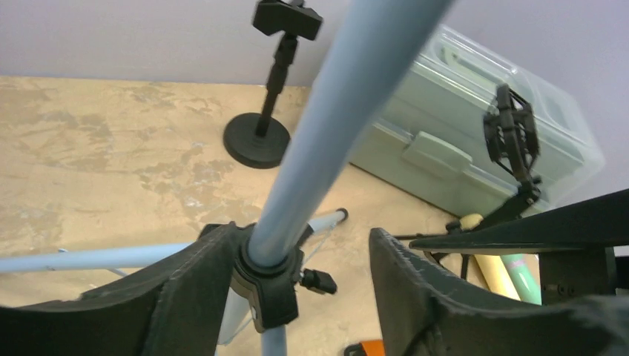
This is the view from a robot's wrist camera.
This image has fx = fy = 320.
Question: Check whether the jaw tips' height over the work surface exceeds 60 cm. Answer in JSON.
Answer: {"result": false}

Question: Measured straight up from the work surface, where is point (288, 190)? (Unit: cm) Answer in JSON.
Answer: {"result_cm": 29.4}

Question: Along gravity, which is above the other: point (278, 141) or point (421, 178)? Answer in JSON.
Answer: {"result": "point (421, 178)"}

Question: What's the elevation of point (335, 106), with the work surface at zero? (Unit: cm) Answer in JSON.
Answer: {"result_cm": 33.4}

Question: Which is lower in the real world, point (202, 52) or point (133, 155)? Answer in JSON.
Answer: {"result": "point (133, 155)"}

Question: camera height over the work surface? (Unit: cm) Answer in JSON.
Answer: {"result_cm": 38.6}

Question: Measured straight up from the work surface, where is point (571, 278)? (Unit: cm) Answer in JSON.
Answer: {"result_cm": 27.6}

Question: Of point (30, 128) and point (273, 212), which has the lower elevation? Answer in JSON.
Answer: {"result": "point (30, 128)"}

